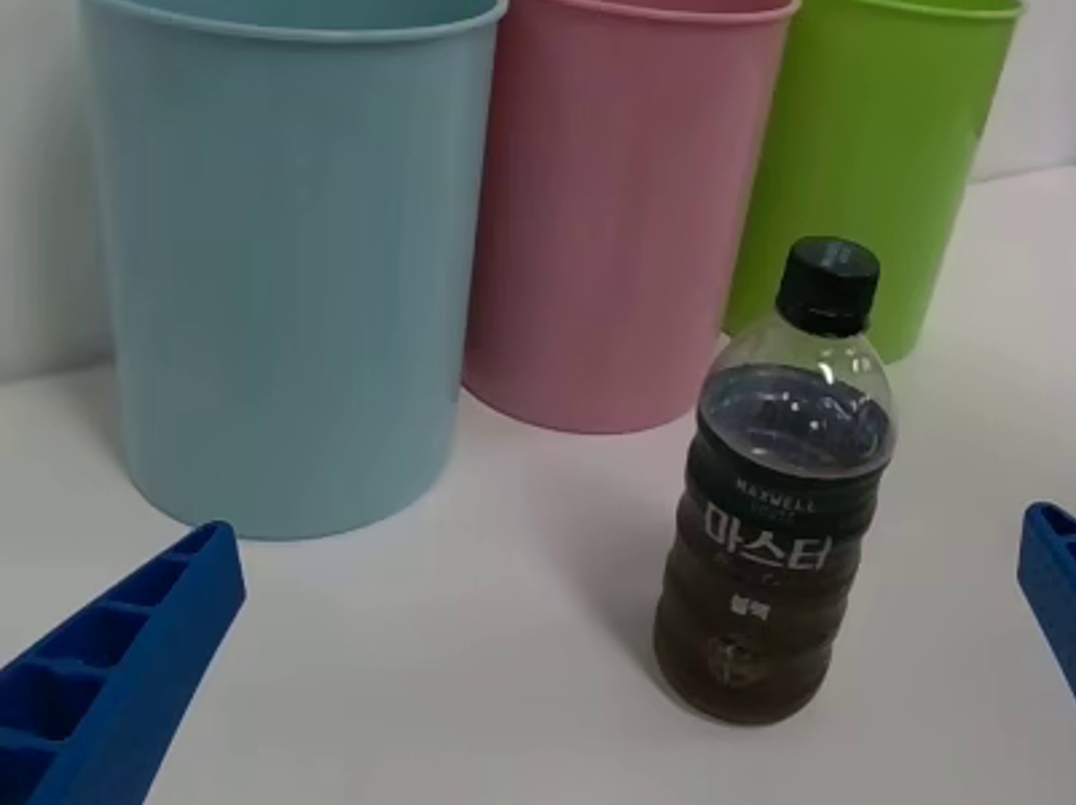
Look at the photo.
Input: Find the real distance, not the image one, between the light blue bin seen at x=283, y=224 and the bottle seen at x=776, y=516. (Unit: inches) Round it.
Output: 8
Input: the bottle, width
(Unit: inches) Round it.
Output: 3
